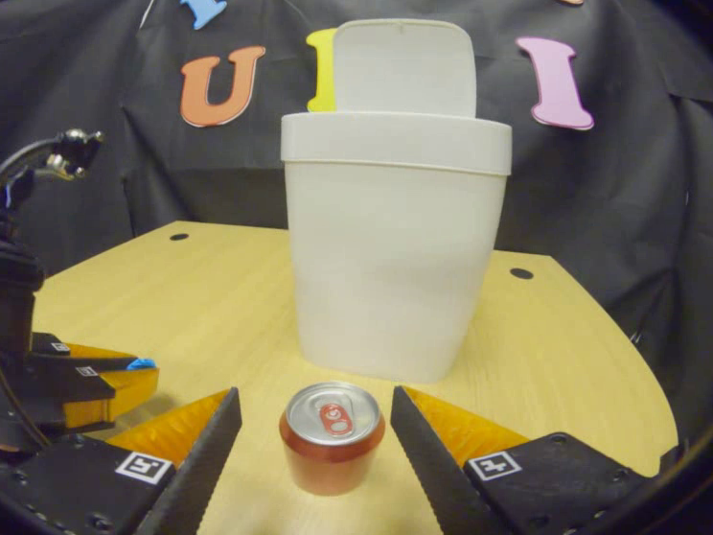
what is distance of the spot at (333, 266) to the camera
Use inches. about 10.1 inches
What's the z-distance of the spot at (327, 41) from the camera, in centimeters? about 59.1 centimeters
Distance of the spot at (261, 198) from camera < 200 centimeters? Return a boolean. true
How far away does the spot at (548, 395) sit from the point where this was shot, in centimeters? about 27.2 centimeters
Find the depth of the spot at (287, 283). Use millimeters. about 509 millimeters
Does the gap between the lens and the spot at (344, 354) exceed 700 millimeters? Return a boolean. false
